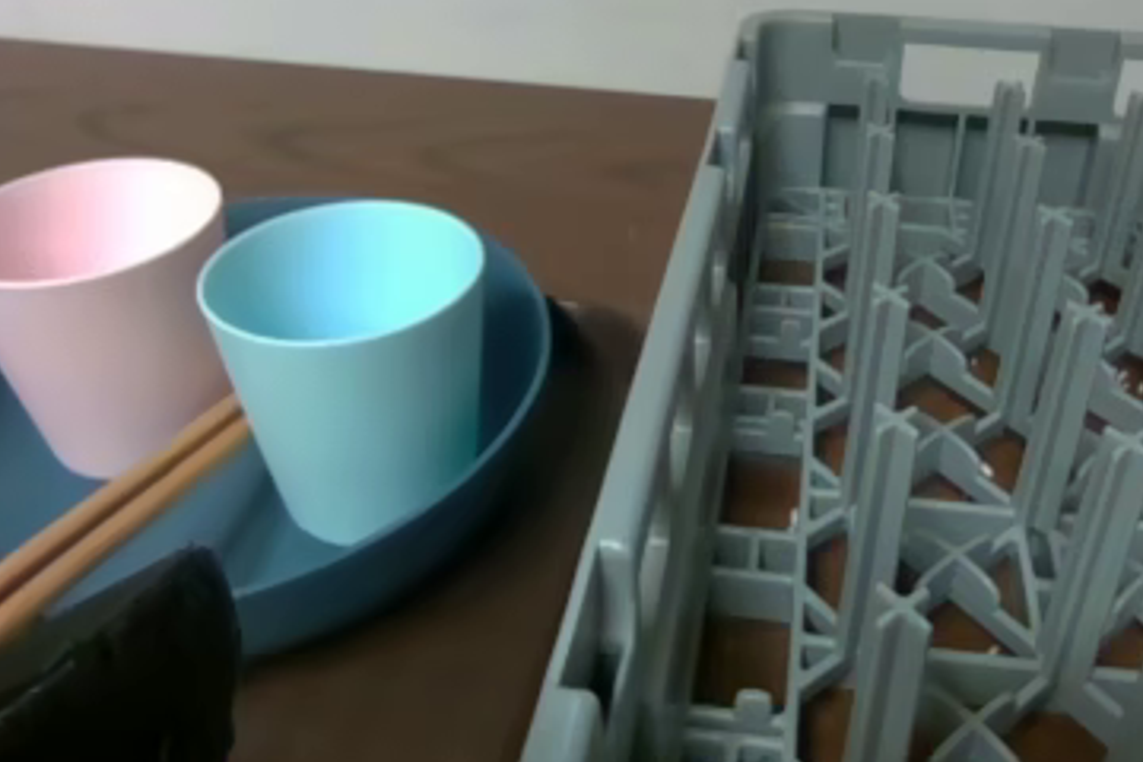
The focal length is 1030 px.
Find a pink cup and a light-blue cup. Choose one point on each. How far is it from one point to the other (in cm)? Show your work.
Pink cup: at (119, 207), depth ≈ 32.8 cm
Light-blue cup: at (344, 287), depth ≈ 31.4 cm
Difference across the image ≈ 8.2 cm
Depth difference = 32.8 − 31.4 = 1.4 cm
Total distance = √(difference across the image² + depth difference²) = √(8.2² + 1.4²) = 8.3 cm
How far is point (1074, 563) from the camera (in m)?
0.26
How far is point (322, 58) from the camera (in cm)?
64.2
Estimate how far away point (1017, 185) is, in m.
0.43
